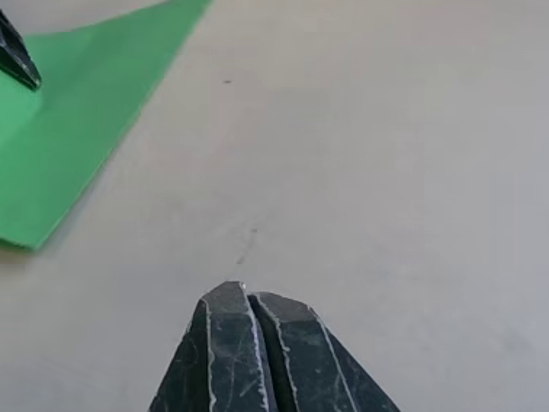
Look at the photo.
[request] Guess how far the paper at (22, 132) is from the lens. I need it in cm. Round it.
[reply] 18 cm
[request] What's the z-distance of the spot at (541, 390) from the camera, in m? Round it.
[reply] 0.12 m
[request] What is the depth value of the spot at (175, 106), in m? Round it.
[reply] 0.18 m
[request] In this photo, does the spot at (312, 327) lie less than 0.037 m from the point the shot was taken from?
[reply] no
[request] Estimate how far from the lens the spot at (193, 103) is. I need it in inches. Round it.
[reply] 7 in
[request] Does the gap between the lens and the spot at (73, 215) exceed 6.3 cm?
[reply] yes
